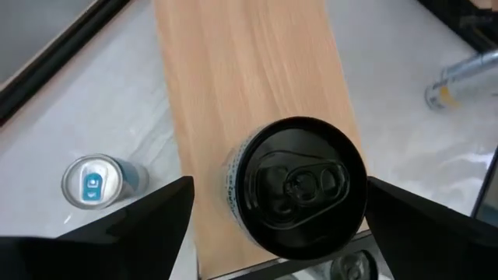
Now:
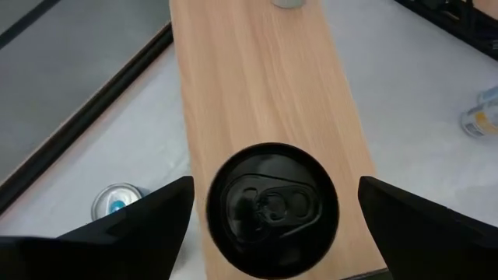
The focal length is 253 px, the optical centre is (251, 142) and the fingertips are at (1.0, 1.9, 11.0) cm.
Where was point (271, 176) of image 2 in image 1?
[299, 153]
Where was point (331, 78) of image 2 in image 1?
[321, 46]
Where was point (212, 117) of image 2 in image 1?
[198, 83]
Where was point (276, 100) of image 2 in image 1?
[266, 68]
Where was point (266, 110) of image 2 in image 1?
[256, 78]
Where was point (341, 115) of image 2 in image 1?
[330, 86]
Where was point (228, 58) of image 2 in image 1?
[214, 17]
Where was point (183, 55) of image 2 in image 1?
[162, 8]
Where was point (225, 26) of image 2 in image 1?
out of view
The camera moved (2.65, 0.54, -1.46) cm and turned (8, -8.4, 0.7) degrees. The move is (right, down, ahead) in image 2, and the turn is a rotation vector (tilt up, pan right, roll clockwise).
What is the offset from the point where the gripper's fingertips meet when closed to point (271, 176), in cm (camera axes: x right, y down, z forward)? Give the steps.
Match in image 1: (299, 153)
Lens distortion: small
Corrected for the turn = (299, 153) rotated by (-8, 8.4, -0.7) degrees = (340, 189)
Parallax in x = 340 - 271 = 69 px
Pixels from centre = 340 - 251 = 89 px
Depth = (focal length · move right - pixels from centre · move ahead) / parallax = (253 · 2.65 - 89 · (-1.46)) / 69 = (670.45 - (-129.94)) / 69 = 800.39 / 69 = 11.6 cm
Right of the camera = (x - centre x) · depth / focal length = (271 - 251) · 11.6 / 253 = 0.9 cm
Down from the camera = (y - centre y) · depth / focal length = (176 - 142) · 11.6 / 253 = 1.6 cm
Offset = (right, down, depth) - fingertips = (0.9, 1.6, 11.6) - (1.0, 1.9, 11.0) = (-0.1, -0.3, 0.6) cm
Would the fingertips close on that exact spot? maybe
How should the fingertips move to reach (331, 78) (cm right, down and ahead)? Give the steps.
Match in image 1: (321, 46)
Lens distortion: small
Corrected for the turn = (321, 46) rotated by (-8, 8.4, -0.7) degrees = (358, 80)
Parallax in x = 358 - 331 = 27 px
Pixels from centre = 358 - 251 = 107 px
Depth = (focal length · move right - pixels from centre · move ahead) / parallax = (253 · 2.65 - 107 · (-1.46)) / 27 = (670.45 - (-156.22)) / 27 = 826.67 / 27 = 30.6 cm
Right of the camera ≈ 9.7 cm
Down from the camera ≈ -7.9 cm
Offset = (right, down, depth) - fingertips = (9.7, -7.9, 30.6) - (1.0, 1.9, 11.0) = (8.7, -9.8, 19.6) cm
Would the fingertips close on that exact spot? no
